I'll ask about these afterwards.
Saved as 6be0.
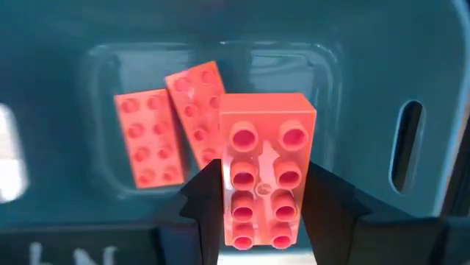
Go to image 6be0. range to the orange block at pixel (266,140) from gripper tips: 4 centimeters
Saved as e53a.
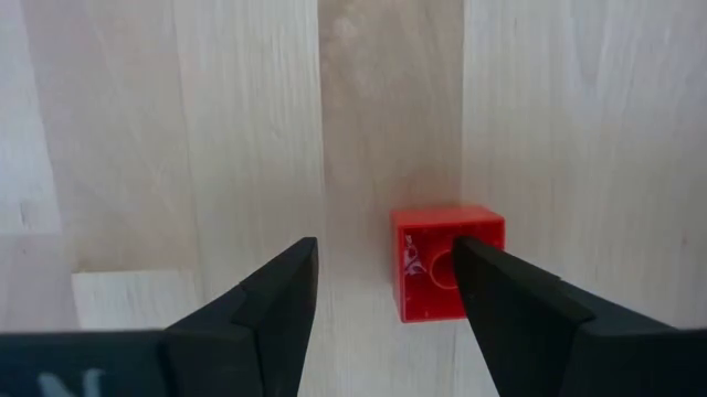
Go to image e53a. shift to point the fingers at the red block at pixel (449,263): 2 centimeters right, 1 centimeter down
